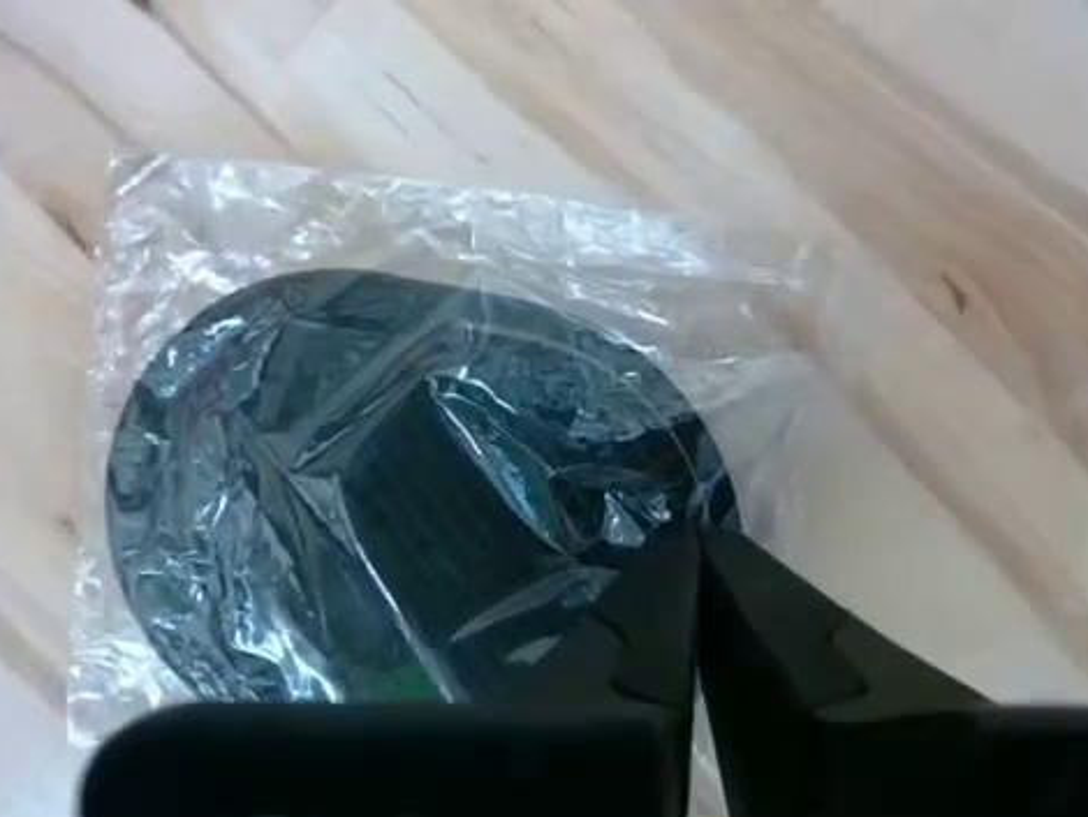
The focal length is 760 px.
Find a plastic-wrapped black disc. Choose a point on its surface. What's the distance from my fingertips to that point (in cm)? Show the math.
Where the fingertips would meet: at (696, 548), depth ~ 10.9 cm
Plastic-wrapped black disc: at (403, 454), depth ~ 11.1 cm
Ahead = object depth - fingertip depth = 11.1 - 10.9 = 0.2 cm
Right of the fingertips ~ -4.3 cm
Down from the fingertips ~ -1.3 cm
Straight-line distance = sqrt(ahead**2 + right**2 + down**2) = sqrt(0.2**2 + (-4.3)**2 + (-1.3)**2) = 4.5 cm
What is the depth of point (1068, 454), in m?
0.105
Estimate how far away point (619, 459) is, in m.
0.107
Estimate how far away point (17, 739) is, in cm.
12.9
